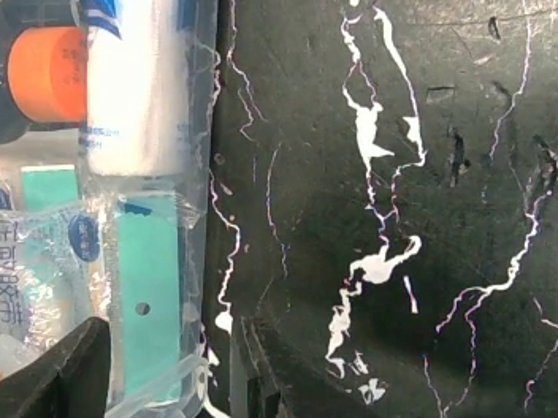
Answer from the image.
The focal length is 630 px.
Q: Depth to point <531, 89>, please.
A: Around 165 millimeters
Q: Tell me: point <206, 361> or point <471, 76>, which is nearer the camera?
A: Point <471, 76>
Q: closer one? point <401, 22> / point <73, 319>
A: Point <401, 22>
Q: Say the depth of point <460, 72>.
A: Around 171 millimeters
